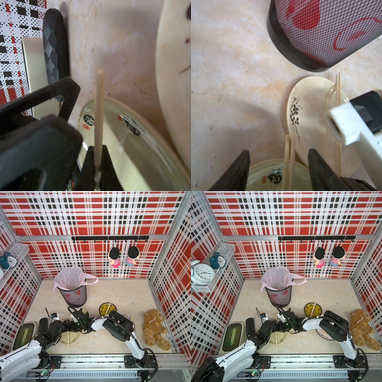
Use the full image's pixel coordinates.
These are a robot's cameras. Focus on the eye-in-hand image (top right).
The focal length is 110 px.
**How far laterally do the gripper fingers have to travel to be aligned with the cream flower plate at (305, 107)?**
1.8 in right

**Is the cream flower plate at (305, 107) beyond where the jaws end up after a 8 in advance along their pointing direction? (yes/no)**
no

